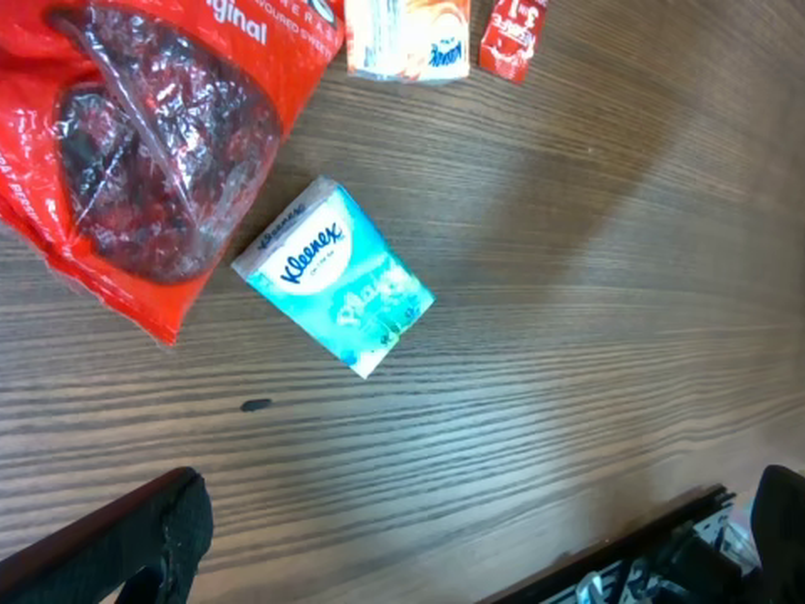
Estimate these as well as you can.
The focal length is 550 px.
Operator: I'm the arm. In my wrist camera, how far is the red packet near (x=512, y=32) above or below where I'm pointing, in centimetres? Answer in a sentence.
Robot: Shift 7.5 cm up to line up.
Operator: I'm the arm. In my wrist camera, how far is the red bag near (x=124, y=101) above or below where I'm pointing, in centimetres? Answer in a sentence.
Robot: Shift 5.8 cm up to line up.
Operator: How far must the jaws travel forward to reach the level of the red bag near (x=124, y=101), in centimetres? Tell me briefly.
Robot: About 7.4 cm.
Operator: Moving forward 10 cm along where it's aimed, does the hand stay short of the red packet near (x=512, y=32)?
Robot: yep
